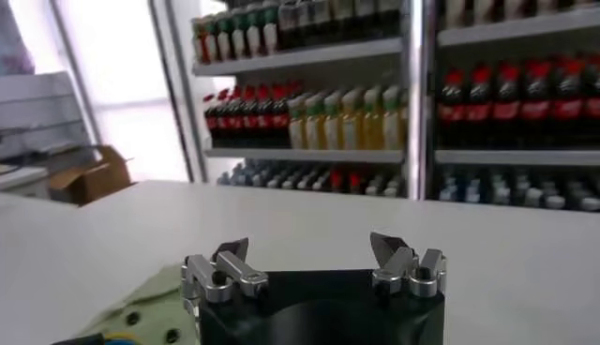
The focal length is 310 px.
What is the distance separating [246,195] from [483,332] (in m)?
0.44

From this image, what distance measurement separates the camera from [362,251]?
0.40m

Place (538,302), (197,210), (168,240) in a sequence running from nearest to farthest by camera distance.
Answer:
(538,302) → (168,240) → (197,210)

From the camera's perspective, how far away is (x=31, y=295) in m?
0.40

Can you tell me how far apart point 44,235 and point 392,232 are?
0.60m

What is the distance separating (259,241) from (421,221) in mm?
238

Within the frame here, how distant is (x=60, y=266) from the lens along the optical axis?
17.96 inches

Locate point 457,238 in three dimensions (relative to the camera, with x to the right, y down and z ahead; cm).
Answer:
(20.1, 8.1, 40.4)

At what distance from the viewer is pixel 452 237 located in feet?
1.34

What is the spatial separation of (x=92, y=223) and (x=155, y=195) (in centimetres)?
12.7

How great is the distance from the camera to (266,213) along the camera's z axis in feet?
1.75

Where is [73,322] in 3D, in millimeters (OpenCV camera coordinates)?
(-259, 165, 347)

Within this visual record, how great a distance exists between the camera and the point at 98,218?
592 mm

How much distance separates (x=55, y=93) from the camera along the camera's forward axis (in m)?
2.58

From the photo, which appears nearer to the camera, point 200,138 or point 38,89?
point 200,138

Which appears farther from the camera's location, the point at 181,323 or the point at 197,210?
the point at 197,210

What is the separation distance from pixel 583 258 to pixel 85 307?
577 millimetres

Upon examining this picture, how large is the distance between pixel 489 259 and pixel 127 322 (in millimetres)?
411

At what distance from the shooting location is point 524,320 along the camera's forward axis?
0.925 feet

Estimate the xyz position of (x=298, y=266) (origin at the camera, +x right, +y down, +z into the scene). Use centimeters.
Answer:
(-0.6, 11.4, 39.3)

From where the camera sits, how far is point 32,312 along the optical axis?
371mm

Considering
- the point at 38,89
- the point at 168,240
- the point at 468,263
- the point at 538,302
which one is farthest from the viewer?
the point at 38,89

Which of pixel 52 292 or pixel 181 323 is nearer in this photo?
pixel 181 323
